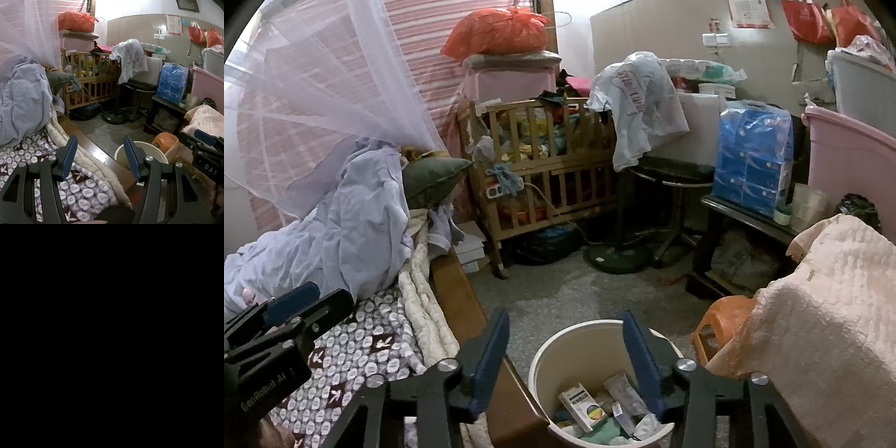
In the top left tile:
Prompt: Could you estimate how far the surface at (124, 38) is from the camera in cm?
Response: 158.7

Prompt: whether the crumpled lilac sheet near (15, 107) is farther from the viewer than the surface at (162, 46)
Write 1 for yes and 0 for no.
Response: 0

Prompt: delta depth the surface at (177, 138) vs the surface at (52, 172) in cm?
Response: 85.9

